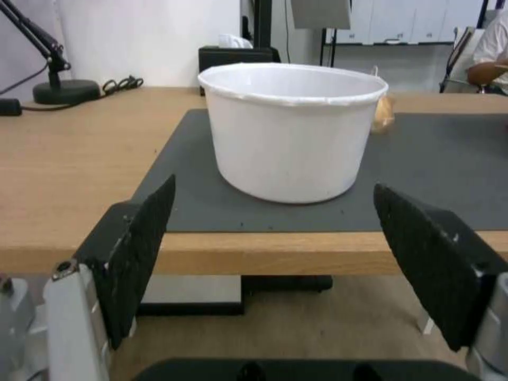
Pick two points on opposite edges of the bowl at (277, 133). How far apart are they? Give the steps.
Actual size: about 17.9 cm
Opposite edges: (211, 133), (369, 133)
Size in the image = 369 - 211 = 158 px
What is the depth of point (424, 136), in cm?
47.4
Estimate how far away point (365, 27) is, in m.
2.620
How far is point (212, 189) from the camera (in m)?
0.319
